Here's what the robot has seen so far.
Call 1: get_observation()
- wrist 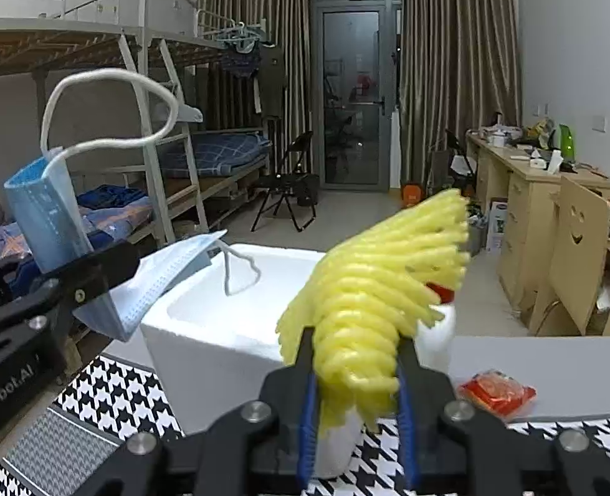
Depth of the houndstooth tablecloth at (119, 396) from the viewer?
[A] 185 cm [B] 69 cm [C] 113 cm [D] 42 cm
[D] 42 cm

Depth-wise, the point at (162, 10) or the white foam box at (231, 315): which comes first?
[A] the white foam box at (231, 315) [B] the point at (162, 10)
[A] the white foam box at (231, 315)

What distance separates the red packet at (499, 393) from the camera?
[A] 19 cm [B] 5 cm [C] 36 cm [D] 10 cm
[C] 36 cm

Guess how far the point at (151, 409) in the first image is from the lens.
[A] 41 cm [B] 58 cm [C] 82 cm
[A] 41 cm

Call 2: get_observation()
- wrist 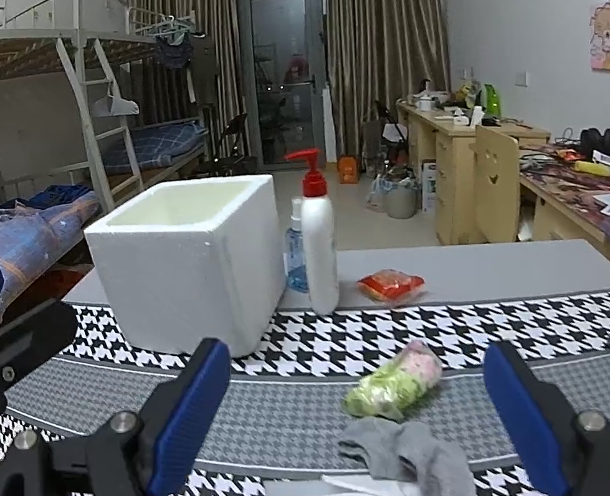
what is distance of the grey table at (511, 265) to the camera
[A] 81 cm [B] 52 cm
[B] 52 cm

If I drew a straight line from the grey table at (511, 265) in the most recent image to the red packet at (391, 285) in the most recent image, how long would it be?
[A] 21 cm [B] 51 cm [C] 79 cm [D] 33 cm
[A] 21 cm

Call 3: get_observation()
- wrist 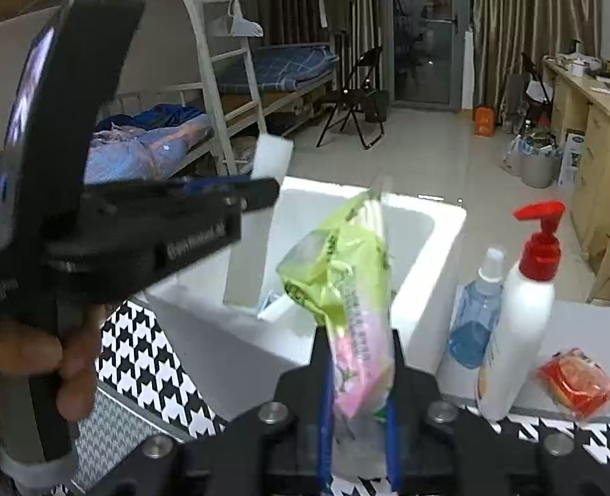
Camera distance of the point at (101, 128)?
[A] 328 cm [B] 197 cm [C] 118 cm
[B] 197 cm

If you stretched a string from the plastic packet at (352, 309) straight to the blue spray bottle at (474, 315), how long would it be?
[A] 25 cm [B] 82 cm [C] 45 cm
[A] 25 cm

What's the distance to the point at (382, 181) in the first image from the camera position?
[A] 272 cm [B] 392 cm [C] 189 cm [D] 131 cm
[B] 392 cm

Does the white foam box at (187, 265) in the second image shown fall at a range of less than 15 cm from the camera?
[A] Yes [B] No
[B] No

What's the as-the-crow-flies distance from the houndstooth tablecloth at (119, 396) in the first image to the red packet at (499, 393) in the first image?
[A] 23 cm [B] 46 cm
[B] 46 cm

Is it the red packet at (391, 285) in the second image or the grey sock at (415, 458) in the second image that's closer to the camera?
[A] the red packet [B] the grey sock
[B] the grey sock

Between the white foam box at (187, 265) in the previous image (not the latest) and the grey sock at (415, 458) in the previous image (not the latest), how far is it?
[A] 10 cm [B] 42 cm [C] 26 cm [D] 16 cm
[C] 26 cm

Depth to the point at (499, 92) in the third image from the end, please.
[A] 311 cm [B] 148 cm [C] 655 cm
[A] 311 cm

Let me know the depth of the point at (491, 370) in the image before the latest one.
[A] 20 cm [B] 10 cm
[B] 10 cm

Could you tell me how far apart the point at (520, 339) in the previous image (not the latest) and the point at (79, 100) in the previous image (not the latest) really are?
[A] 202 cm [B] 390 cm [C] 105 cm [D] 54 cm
[A] 202 cm

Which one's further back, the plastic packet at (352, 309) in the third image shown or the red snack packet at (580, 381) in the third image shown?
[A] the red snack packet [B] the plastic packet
[A] the red snack packet

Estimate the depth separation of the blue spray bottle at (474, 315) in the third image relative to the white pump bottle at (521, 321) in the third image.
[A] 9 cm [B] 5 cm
[A] 9 cm

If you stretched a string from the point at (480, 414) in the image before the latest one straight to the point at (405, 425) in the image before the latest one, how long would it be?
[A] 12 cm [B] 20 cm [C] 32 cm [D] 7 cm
[D] 7 cm

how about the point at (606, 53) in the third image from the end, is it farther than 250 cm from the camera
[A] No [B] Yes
[A] No

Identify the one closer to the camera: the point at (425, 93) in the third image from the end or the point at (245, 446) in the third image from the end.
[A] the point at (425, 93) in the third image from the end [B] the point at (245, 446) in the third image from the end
[B] the point at (245, 446) in the third image from the end

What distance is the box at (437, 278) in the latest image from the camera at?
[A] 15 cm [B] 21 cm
[B] 21 cm

